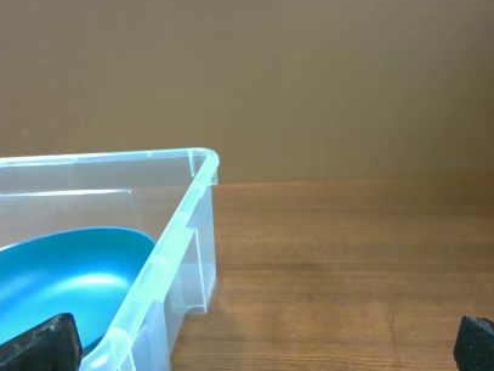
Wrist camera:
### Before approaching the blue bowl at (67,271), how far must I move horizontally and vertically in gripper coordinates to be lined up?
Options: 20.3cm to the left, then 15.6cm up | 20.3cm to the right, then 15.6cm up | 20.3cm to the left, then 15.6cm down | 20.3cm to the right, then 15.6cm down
20.3cm to the left, then 15.6cm down

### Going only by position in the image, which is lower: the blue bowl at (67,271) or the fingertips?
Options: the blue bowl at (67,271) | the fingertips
the fingertips

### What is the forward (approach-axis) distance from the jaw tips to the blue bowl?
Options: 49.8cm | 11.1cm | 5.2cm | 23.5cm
23.5cm

